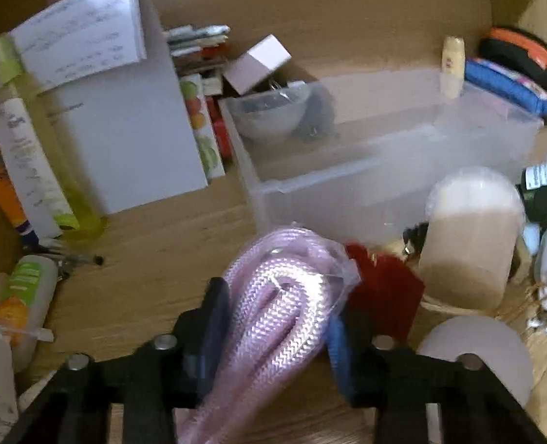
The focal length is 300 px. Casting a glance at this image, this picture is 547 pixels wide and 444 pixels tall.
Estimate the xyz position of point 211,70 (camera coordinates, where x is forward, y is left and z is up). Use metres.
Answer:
(0.256, 0.060, 0.144)

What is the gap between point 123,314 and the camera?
18.7 cm

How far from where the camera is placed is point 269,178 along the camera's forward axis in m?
0.28

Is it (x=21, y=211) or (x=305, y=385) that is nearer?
(x=305, y=385)

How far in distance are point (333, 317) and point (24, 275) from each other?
25.1 centimetres

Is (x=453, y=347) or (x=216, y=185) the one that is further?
(x=216, y=185)

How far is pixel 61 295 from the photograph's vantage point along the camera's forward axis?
0.671 feet

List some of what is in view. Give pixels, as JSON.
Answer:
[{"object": "clear bag", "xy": [271, 275]}]

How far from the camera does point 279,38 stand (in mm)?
334

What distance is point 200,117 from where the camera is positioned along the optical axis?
10.58 inches

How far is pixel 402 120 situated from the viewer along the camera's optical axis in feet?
1.03

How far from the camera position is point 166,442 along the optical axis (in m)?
0.04

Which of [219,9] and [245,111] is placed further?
[219,9]

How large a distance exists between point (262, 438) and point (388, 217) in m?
0.15

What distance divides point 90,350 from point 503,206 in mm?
270

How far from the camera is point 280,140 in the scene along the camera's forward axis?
0.996ft

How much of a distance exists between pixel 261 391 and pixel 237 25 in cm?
37.6

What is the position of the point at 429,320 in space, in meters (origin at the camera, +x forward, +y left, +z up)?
(0.150, -0.090, -0.058)
